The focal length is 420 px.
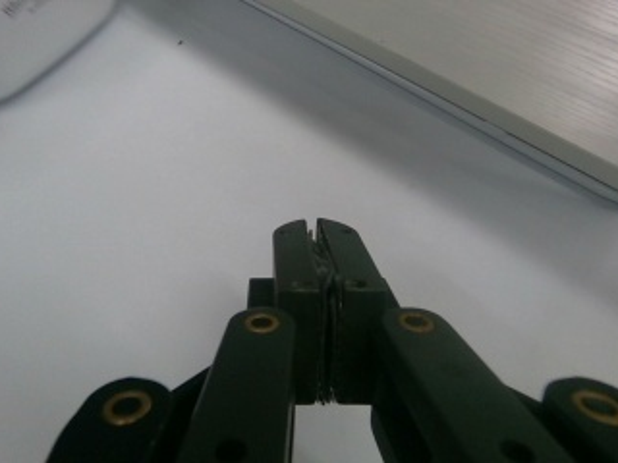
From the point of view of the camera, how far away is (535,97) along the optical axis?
177 millimetres

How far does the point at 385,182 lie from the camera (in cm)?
17.5

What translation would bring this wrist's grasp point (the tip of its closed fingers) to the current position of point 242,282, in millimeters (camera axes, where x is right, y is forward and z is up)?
(-24, 39, -12)

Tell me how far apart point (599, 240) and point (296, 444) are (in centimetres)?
13.4

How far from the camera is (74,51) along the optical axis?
0.205m

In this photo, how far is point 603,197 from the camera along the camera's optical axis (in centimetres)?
17.4

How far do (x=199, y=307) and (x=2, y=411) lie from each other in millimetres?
71

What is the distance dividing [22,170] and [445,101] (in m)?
0.185

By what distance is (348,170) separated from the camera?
177 millimetres

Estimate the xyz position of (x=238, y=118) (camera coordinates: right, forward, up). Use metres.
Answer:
(-0.032, 0.188, 0.051)

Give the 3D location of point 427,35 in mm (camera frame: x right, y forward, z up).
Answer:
(53, 193, 88)

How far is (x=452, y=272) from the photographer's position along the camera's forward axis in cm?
15.8

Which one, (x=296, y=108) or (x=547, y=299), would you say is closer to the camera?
(x=547, y=299)

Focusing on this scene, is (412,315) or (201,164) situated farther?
(201,164)

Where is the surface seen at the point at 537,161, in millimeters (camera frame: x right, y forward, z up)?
(93, 179, 29)

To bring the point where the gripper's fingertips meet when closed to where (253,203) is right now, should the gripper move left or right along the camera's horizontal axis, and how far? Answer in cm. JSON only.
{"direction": "left", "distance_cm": 2.2}

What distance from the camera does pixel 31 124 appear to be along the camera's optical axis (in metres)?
0.182

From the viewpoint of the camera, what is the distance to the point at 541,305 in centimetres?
15.3

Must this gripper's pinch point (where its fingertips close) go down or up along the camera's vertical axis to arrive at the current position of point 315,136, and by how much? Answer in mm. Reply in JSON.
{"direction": "up", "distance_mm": 48}

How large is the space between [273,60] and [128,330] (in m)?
0.142

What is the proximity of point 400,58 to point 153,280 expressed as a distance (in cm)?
14.0

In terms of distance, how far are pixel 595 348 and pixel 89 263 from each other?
0.180 meters

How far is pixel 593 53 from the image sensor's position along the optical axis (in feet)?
0.625

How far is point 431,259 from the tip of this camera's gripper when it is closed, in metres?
0.065

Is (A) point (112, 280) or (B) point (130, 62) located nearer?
(A) point (112, 280)

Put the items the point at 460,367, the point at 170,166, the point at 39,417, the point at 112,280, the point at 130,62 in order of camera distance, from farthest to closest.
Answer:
1. the point at 130,62
2. the point at 170,166
3. the point at 112,280
4. the point at 39,417
5. the point at 460,367

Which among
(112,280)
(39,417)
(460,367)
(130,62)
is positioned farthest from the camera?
(130,62)
